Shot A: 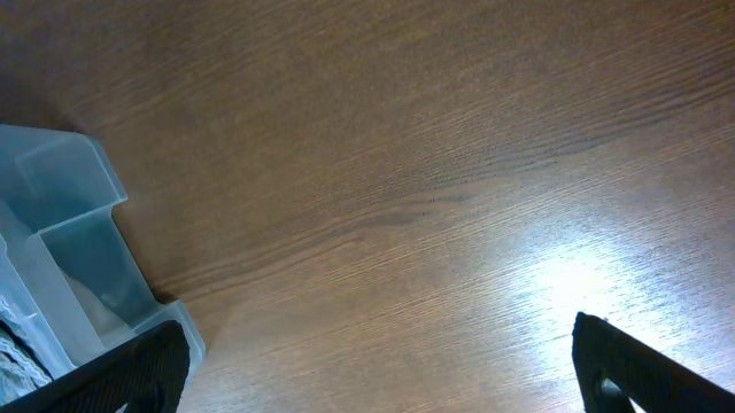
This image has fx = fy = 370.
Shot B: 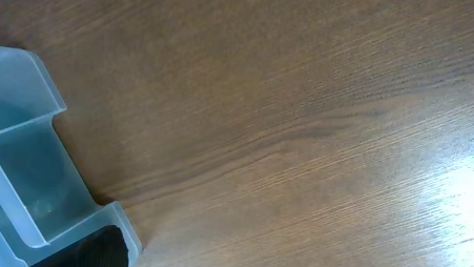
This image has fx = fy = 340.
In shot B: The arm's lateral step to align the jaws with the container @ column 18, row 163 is 22.3 cm to the left.
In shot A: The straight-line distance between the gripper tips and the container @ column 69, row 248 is 28.9 cm.
